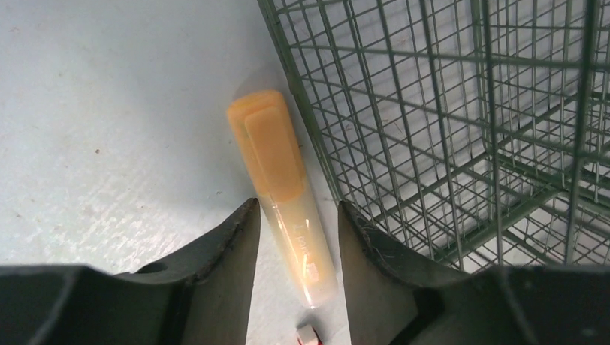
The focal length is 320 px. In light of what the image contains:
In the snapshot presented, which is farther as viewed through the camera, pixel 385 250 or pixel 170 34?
pixel 170 34

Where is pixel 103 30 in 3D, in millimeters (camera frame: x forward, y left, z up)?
(106, 68, 48)

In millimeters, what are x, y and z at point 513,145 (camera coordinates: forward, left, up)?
(187, -121, 16)

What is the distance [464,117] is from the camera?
0.175 metres

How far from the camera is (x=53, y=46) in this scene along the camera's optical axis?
0.103m

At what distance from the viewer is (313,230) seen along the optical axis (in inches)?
5.96

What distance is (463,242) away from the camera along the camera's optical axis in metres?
0.214

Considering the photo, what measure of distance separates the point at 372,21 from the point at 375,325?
0.389 feet

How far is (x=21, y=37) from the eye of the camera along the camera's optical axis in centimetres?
9.9

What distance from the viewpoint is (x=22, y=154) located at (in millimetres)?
111

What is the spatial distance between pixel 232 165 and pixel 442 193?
0.408 ft

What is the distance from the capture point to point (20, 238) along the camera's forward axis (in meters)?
0.120

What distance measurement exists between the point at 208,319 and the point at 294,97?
95 mm

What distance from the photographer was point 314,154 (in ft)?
0.501

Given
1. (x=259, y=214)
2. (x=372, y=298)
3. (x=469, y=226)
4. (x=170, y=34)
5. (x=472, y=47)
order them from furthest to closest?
(x=469, y=226) > (x=472, y=47) > (x=259, y=214) > (x=170, y=34) > (x=372, y=298)

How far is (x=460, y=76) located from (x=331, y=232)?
10.5 centimetres

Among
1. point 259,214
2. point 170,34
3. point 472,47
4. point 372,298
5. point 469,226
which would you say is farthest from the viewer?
point 469,226

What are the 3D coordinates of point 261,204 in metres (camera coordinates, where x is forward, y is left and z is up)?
(0.145, 0.020, -0.014)

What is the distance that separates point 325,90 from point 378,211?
7.6cm

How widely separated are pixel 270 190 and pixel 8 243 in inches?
3.95

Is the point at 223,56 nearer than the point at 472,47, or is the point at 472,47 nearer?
the point at 223,56

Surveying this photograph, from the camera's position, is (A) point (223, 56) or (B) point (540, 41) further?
(B) point (540, 41)

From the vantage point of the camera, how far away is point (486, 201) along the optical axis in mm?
209
